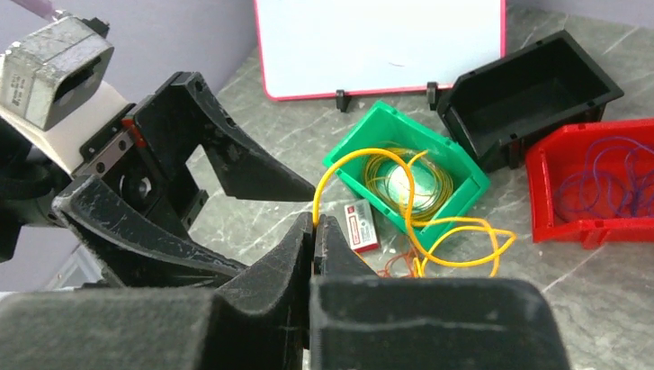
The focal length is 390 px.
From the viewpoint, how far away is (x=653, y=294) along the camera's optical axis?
1.299 feet

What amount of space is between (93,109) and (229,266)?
117 millimetres

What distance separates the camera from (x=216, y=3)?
2.491 ft

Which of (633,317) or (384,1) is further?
(384,1)

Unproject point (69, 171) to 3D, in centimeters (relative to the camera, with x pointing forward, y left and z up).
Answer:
(20.8, 13.7, 0.7)

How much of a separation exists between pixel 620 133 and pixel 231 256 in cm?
54.2

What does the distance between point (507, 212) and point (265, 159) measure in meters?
0.347

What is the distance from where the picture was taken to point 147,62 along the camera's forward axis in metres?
0.713

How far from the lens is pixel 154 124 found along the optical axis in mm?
243

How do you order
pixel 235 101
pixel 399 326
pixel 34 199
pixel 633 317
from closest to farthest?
pixel 399 326 → pixel 34 199 → pixel 633 317 → pixel 235 101

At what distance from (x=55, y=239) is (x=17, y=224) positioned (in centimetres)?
55.5

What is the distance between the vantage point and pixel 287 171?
283 mm

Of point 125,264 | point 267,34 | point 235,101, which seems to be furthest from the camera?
point 235,101

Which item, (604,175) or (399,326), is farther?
(604,175)

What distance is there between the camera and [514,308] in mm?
32

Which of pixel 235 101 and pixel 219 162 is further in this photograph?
pixel 235 101

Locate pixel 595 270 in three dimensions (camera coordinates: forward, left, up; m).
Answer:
(0.425, -0.296, -0.094)

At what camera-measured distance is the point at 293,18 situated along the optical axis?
0.661 m

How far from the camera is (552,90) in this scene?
532 millimetres

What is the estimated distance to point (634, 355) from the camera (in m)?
0.382

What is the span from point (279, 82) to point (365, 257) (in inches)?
14.32

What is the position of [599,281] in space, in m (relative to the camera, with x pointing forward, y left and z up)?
(0.419, -0.297, -0.105)

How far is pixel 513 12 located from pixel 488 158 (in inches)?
12.29
